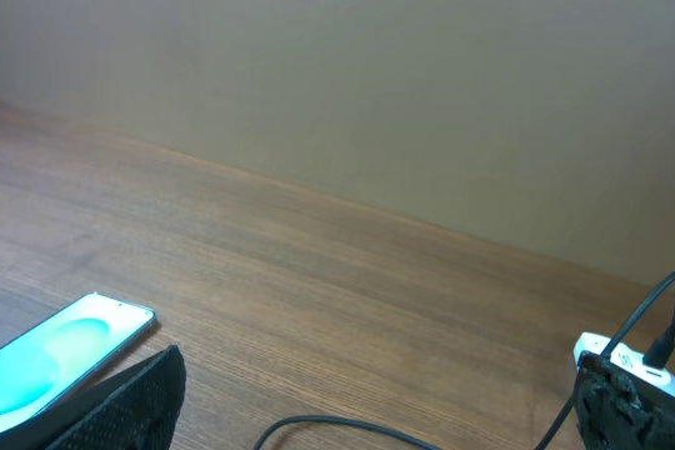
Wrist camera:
(1) How far to the left or right of where the gripper is pointing is the phone located at (58, 354)? Round it.
Solution: left by 0.23 m
(2) Is the phone located at (58, 354) beyond where the jaws end up after a 0.07 m advance along their pointing direction? (Y/N)
Solution: Y
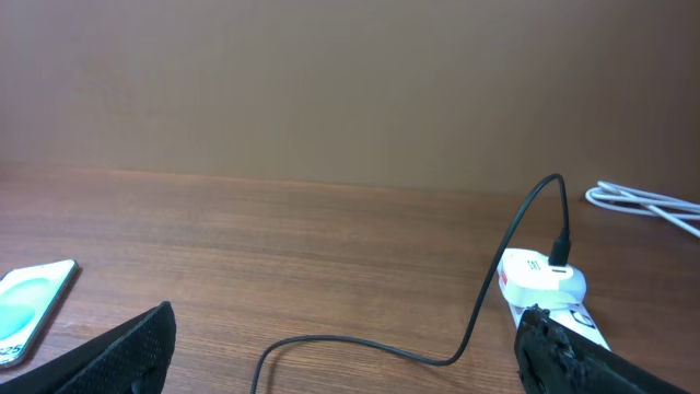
(3) How far to the left or right of where the gripper is pointing is the phone located at (33, 285)? Round it.
Solution: left by 0.34 m
(4) Is the phone located at (33, 285) beyond where the jaws end up after a 0.4 m advance along their pointing direction? (Y/N)
Solution: N
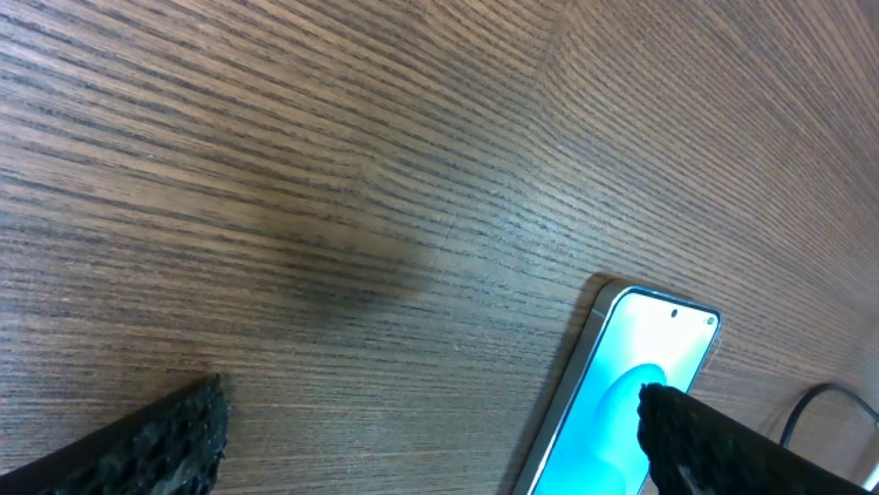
(5) How far to the left or right of where the gripper is pointing is the phone located at (648, 336)? Round it.
Solution: right by 0.07 m
(6) Is the phone located at (648, 336) beyond where the jaws end up after a 0.087 m advance along their pointing direction? (Y/N)
Solution: N
